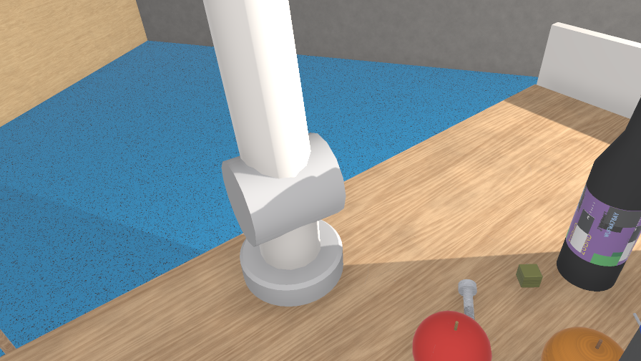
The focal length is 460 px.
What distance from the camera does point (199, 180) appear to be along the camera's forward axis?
2229mm

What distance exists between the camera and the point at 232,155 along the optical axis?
7.827ft

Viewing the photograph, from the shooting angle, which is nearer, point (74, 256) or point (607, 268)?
point (607, 268)

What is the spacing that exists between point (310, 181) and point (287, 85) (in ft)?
0.31

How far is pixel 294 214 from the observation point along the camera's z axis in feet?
1.42

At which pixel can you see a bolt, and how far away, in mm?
(468, 294), 479 mm

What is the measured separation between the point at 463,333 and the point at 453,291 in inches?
4.53

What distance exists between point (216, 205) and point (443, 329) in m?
1.77

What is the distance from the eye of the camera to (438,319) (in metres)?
0.40

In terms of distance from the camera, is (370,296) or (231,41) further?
(370,296)

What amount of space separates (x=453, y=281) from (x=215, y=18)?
0.37 metres

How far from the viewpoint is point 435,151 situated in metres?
0.71

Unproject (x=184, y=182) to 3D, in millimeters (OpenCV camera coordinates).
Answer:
(-659, 9, 2222)

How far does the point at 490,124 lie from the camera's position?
0.77 m

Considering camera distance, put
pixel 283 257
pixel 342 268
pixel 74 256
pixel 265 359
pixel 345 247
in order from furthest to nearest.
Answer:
pixel 74 256, pixel 345 247, pixel 342 268, pixel 283 257, pixel 265 359

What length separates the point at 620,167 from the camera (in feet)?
1.34

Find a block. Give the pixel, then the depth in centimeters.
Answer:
[529, 276], 48.8 centimeters

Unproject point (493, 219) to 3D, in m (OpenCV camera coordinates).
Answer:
(0.223, 0.050, 0.586)

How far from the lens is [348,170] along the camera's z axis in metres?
2.22
